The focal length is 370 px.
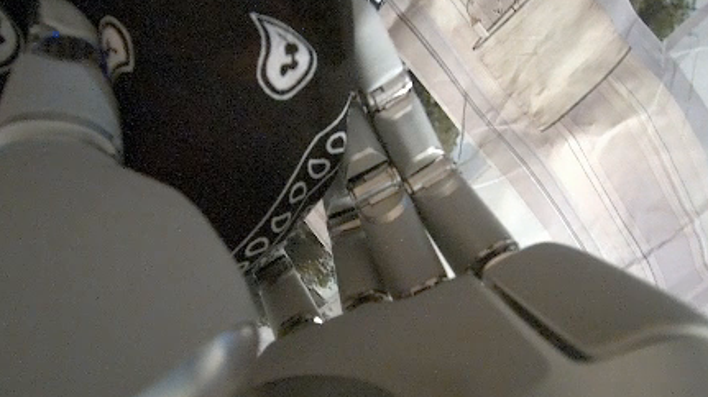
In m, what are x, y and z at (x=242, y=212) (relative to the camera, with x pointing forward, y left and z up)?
(0.086, 0.027, -0.003)

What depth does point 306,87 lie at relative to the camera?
0.282 ft

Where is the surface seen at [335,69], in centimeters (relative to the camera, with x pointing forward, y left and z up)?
(8.9, 0.5, 2.8)

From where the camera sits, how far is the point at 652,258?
471 millimetres

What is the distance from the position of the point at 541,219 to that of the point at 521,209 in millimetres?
26

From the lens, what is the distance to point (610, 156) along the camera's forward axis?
41.5cm

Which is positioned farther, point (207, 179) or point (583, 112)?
point (583, 112)

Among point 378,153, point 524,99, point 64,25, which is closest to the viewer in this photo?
point 64,25

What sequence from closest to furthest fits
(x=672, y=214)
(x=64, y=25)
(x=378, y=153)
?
(x=64, y=25) → (x=378, y=153) → (x=672, y=214)

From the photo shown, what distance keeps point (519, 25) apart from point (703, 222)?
306mm

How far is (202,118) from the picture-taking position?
78 mm

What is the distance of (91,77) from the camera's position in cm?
6.8

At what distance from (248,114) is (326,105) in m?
0.019

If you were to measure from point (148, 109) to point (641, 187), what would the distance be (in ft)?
1.650

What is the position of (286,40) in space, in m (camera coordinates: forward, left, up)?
(0.082, 0.015, 0.032)

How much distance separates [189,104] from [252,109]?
0.013 meters

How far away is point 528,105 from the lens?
1.316 ft

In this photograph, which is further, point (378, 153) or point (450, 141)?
point (450, 141)

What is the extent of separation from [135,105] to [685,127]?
514 millimetres

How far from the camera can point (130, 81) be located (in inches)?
2.95

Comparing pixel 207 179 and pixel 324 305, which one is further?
pixel 324 305

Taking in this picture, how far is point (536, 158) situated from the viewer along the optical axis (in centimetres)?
40.6

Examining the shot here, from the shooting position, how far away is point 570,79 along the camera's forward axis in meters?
0.400
